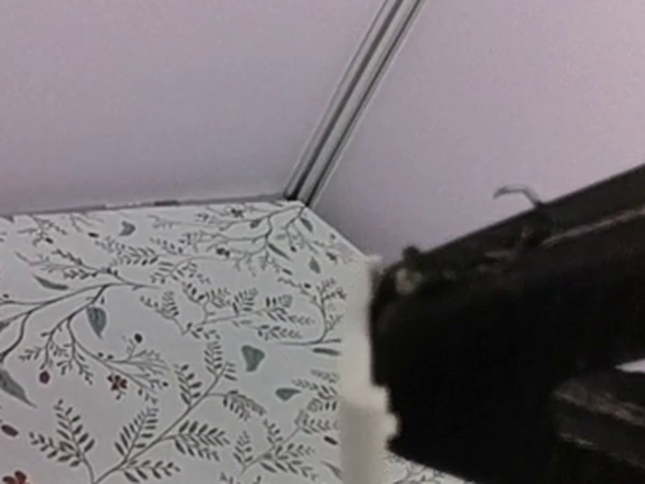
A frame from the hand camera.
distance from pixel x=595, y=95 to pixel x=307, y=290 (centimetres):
36
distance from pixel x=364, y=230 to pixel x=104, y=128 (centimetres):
37
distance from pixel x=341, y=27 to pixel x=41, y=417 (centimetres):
53
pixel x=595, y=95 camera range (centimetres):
64
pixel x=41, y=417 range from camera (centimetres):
34
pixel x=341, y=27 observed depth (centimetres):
71
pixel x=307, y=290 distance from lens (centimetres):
61
